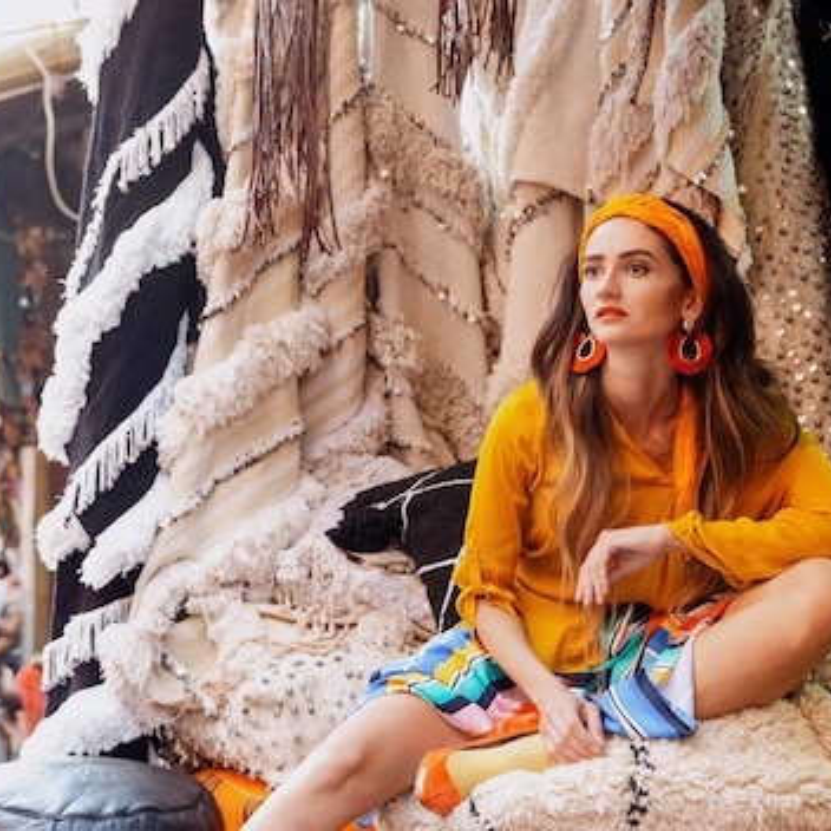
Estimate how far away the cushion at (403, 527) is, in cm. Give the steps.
Endpoints: (441, 467), (441, 630)
Physical size: about 27.7 cm
Size in pixels = 630 - 467 = 163 px
Focal length: about 1230 px
Distance from the camera = focal length * physical size / size in pixels = 1230 * 27.7 / 163 = 209.0 cm
